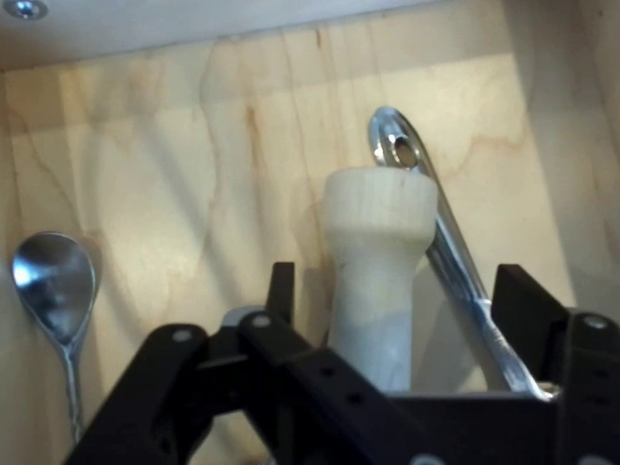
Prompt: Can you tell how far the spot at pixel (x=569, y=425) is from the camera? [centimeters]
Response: 7.7 cm.

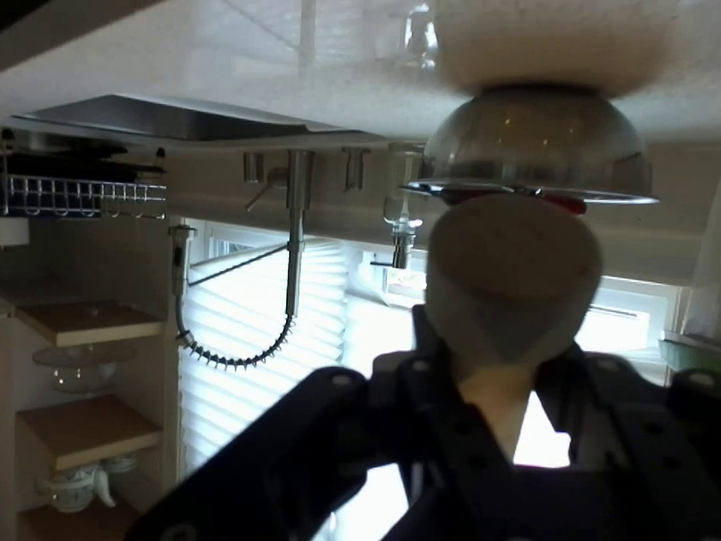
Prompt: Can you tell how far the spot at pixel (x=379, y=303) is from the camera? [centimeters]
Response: 111.8 cm.

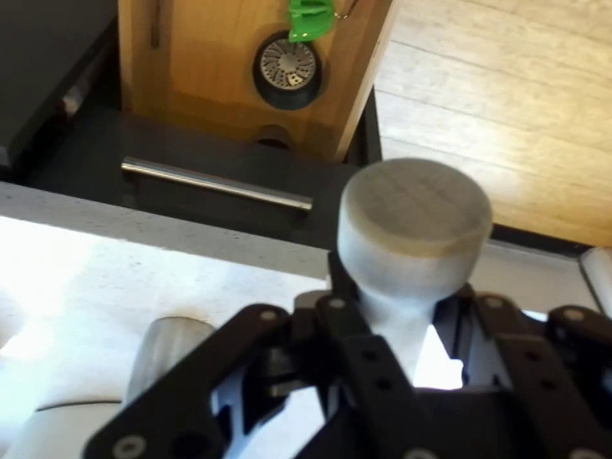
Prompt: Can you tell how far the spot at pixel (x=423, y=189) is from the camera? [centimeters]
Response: 13.5 cm.

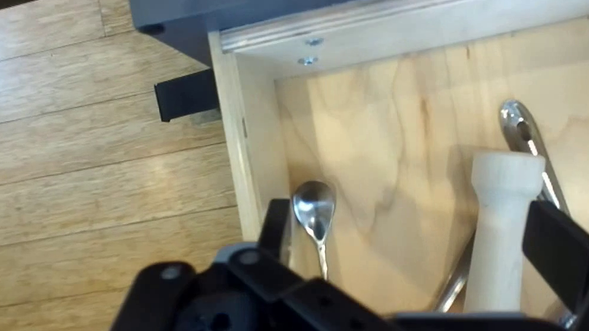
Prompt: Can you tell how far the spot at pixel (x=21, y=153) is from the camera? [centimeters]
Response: 103.5 cm.

